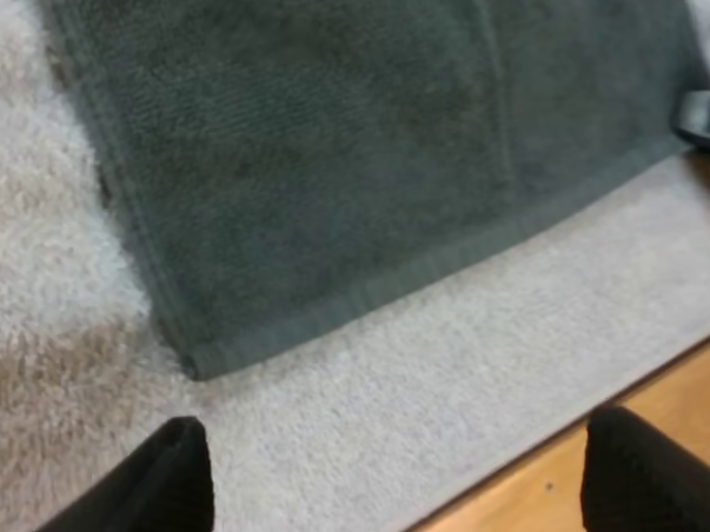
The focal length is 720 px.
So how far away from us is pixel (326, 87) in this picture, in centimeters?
23.7 centimeters.
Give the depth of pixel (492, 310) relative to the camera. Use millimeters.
282 millimeters.
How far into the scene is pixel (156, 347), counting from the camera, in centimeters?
20.4 centimeters.
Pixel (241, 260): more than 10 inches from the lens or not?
No.
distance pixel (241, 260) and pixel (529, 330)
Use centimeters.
13.4 centimeters.
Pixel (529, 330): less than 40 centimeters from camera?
Yes.
